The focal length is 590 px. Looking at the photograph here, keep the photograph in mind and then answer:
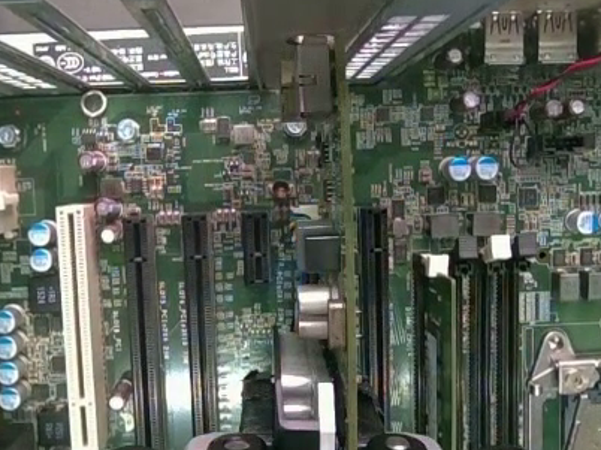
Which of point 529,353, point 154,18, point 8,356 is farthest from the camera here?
point 529,353

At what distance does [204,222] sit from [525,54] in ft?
0.401

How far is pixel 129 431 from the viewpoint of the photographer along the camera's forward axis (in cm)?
20.9

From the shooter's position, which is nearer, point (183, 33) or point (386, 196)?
point (183, 33)

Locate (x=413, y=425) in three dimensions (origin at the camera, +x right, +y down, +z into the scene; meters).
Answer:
(0.041, 0.073, 0.217)

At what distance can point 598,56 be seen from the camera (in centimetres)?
16.9

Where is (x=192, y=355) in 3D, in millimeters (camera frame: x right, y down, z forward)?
(-39, 46, 209)

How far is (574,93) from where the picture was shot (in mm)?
212

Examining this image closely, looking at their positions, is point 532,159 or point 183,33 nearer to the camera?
point 183,33

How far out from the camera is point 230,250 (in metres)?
0.209

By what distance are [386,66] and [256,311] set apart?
0.313 ft

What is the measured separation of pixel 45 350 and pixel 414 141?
15.1cm

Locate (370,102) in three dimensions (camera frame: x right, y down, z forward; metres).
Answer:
(0.024, -0.043, 0.208)

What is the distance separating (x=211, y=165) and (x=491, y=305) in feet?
0.366

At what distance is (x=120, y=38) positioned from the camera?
0.655ft

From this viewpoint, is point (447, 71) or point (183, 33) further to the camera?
point (447, 71)

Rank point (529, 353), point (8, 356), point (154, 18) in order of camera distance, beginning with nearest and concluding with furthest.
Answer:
point (154, 18) < point (8, 356) < point (529, 353)

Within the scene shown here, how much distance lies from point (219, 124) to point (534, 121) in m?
0.112

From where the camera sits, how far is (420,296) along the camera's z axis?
0.209 m

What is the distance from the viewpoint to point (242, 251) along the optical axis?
20.4 cm

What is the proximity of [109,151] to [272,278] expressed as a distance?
73 millimetres

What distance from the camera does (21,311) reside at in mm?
204

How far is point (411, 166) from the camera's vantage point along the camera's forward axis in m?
0.211
